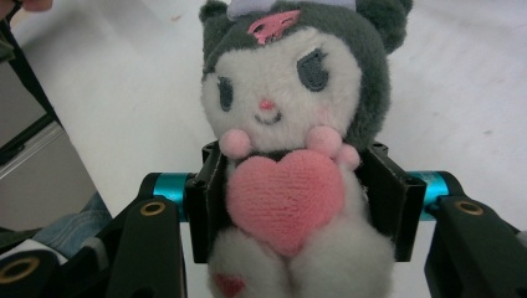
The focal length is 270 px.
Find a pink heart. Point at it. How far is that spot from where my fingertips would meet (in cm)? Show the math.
Where the fingertips would meet: pixel (284, 164), depth ~ 11.2 cm
Pink heart: pixel (282, 199), depth ~ 6.8 cm
Forward = object depth - fingertip depth = 6.8 - 11.2 = -4.4 cm
Right of the fingertips ~ -0.4 cm
Down from the fingertips ~ 0.6 cm
Straight-line distance = sqrt(forward**2 + right**2 + down**2) = sqrt((-4.4)**2 + (-0.4)**2 + 0.6**2) = 4.5 cm
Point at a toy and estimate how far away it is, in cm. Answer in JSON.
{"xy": [280, 93], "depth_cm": 7.7}
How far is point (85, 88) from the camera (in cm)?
25.8
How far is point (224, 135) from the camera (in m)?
0.083
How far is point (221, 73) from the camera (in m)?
0.082
